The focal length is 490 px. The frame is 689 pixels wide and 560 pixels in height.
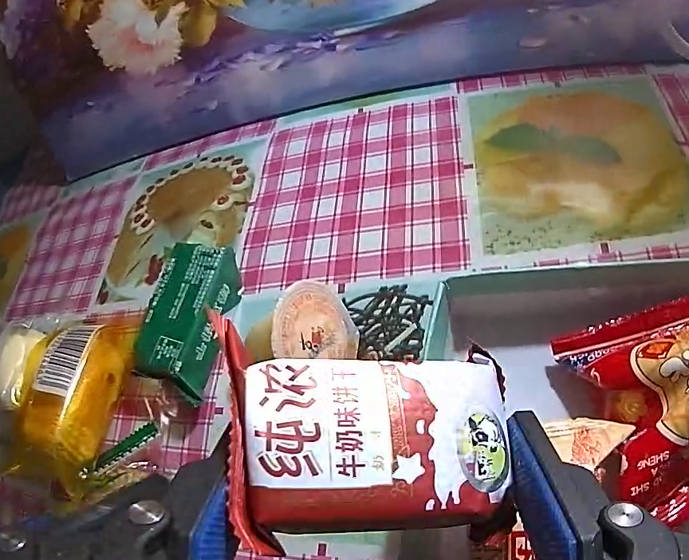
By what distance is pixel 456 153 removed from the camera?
253 mm

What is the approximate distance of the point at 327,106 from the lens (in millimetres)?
317

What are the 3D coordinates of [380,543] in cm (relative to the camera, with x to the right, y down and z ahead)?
(1.3, 10.2, 17.0)

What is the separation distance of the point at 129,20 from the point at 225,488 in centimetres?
32.6

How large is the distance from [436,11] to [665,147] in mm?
151

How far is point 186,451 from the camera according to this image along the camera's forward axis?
0.221 meters

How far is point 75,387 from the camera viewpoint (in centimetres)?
21.4

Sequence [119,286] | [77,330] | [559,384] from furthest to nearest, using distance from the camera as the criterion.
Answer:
[119,286] → [77,330] → [559,384]

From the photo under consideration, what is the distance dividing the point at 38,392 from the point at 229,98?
0.749 feet

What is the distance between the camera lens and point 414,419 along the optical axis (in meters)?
0.104

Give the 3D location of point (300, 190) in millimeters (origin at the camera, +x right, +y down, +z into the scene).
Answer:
(-26, -52, 281)

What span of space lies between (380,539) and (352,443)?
10.0cm

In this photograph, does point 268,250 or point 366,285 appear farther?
point 268,250

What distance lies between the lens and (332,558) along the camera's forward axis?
0.173 m

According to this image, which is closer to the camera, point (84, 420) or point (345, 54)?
point (84, 420)

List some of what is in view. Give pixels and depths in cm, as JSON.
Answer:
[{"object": "red snack bag", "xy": [683, 404], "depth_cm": 11.5}]

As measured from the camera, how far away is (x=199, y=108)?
0.333m

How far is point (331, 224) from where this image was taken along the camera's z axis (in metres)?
0.258
